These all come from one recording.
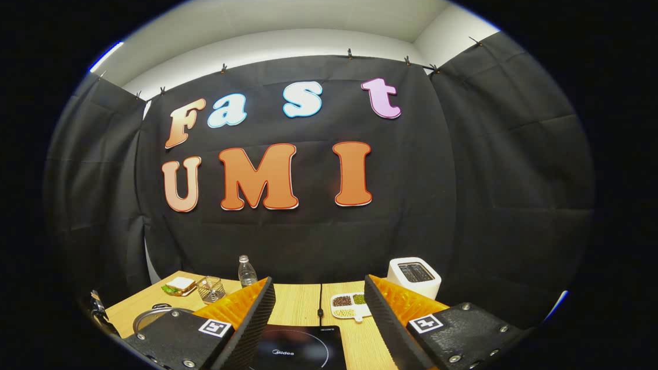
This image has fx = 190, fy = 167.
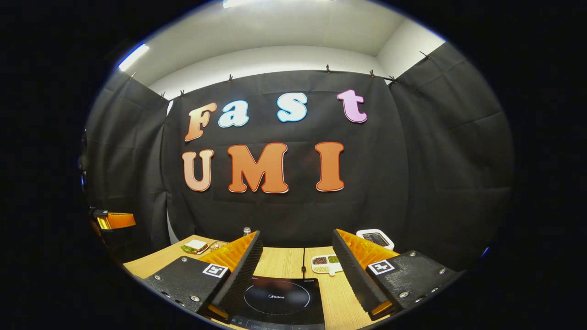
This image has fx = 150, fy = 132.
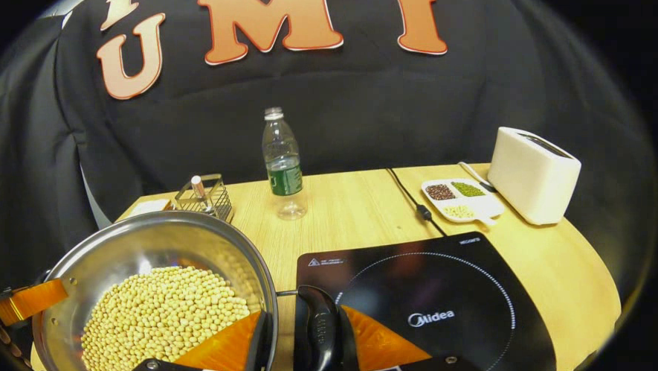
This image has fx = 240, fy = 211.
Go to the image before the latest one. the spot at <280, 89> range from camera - 0.835 m
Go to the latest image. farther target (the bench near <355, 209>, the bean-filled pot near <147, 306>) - the bench
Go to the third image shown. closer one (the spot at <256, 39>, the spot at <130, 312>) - the spot at <130, 312>
